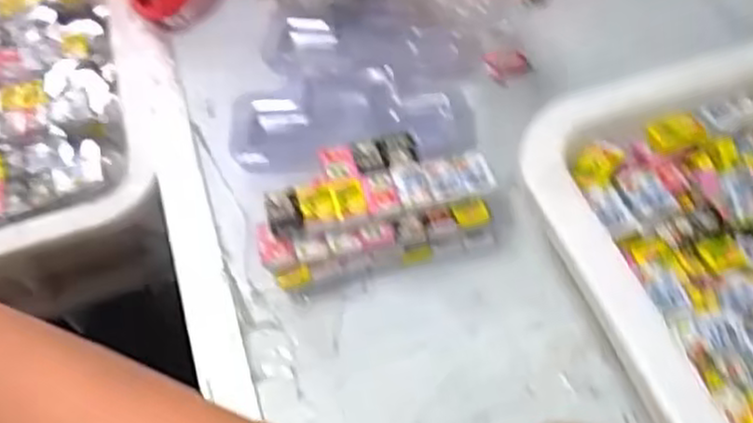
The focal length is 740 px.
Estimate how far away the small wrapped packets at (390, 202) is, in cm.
39.4
